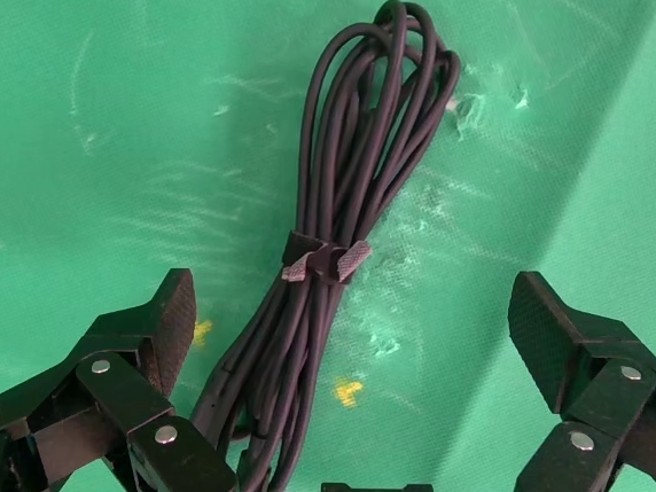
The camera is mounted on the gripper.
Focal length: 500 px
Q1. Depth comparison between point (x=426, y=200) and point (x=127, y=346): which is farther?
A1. Point (x=426, y=200).

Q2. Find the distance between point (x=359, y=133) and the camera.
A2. 183mm.

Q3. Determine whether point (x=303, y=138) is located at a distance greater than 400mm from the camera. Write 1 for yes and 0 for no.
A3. 0

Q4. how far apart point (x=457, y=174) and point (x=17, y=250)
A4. 182mm.

